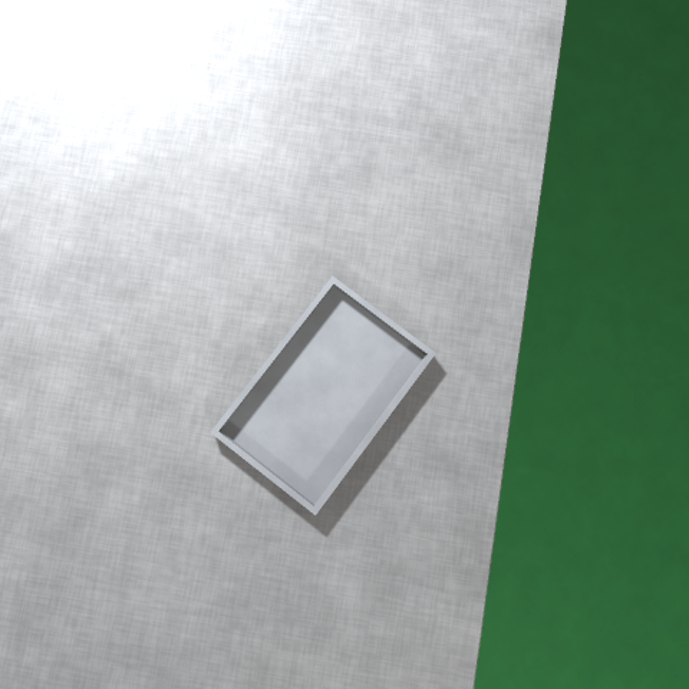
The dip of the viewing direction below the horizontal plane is 83°.
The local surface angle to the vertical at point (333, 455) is 90°.
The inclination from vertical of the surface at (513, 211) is 90°.
